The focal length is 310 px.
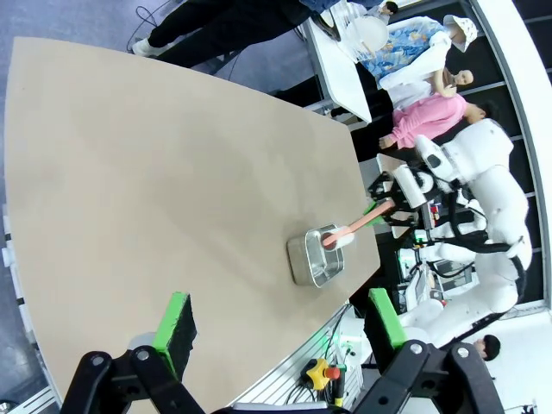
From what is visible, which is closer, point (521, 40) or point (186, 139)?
point (186, 139)

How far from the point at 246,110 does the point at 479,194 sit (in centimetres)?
52.2

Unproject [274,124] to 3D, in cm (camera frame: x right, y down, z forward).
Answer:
(-0.2, -21.5, 75.4)

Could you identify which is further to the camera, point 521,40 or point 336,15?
point 521,40

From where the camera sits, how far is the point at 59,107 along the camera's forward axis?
1.053ft

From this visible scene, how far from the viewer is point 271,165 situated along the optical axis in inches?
27.61

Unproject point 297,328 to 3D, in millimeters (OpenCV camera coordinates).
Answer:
(50, 256, 657)

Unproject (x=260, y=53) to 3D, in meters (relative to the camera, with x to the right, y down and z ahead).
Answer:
(-0.133, -1.385, 2.495)

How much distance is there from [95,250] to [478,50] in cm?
499.7

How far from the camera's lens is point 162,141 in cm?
46.1

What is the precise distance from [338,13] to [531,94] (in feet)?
11.016

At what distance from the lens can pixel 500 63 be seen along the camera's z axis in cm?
319.8

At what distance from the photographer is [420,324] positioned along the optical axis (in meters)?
0.934

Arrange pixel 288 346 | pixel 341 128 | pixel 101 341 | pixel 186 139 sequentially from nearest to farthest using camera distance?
1. pixel 101 341
2. pixel 186 139
3. pixel 288 346
4. pixel 341 128

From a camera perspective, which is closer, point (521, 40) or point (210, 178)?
point (210, 178)

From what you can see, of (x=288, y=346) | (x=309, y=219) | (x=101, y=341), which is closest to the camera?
(x=101, y=341)

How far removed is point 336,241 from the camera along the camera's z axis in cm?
66.3

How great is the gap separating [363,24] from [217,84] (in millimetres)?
1533

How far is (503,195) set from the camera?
0.475 metres

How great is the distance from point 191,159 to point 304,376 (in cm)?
74.6

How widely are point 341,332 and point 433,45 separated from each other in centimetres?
183.8

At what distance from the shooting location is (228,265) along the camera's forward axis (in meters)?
0.529

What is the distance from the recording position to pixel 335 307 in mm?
825
